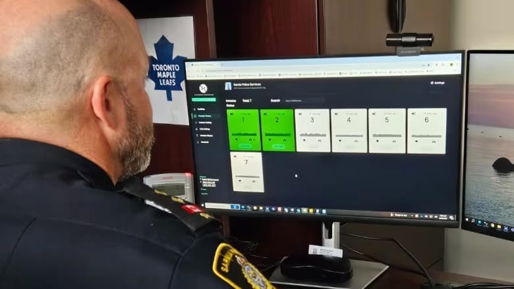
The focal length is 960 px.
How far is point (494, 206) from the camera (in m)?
1.99
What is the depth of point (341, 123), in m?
2.03
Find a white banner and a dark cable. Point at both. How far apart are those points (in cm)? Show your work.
White banner: pixel (168, 65), depth ≈ 228.9 cm
Dark cable: pixel (402, 248), depth ≈ 223.6 cm
Offset across the image ≈ 69.8 cm
Depth offset = 228.9 - 223.6 = 5.3 cm
Straight-line distance = √(offset across the image² + depth offset²) = √(69.8² + 5.3²) = 70.0 cm
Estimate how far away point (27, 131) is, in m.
1.72
